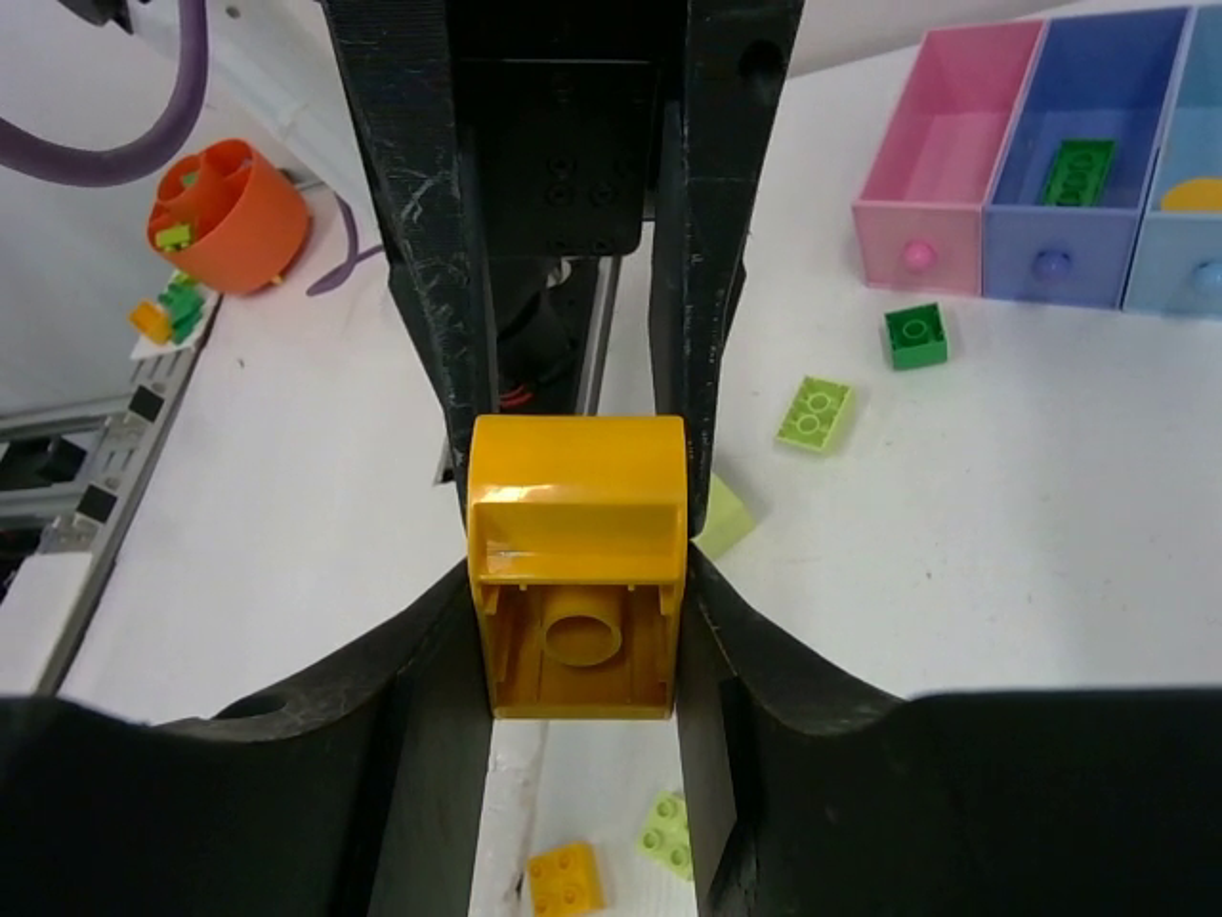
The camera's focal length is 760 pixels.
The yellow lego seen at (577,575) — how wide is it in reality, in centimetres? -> 3.3 cm
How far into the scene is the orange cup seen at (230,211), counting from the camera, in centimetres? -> 74.3 cm
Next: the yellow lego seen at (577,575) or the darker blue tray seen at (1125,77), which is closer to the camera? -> the yellow lego
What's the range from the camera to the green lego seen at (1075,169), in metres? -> 0.475 m
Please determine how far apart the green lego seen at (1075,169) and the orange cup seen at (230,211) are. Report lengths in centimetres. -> 72.9 cm
